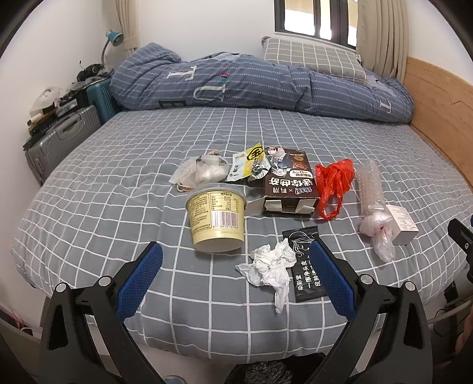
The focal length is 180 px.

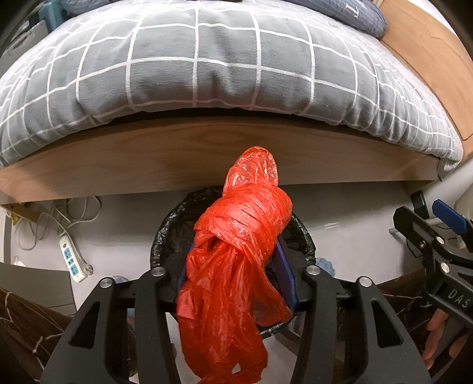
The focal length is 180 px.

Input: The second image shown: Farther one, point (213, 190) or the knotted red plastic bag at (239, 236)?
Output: point (213, 190)
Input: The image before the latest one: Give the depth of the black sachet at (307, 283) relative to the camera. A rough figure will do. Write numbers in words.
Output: twenty centimetres
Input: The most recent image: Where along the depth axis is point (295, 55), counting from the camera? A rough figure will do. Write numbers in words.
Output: eleven centimetres
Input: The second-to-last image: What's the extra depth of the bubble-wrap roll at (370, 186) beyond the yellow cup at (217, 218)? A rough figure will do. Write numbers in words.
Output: seven centimetres
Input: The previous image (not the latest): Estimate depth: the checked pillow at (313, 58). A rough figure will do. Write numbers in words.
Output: seventy-five centimetres
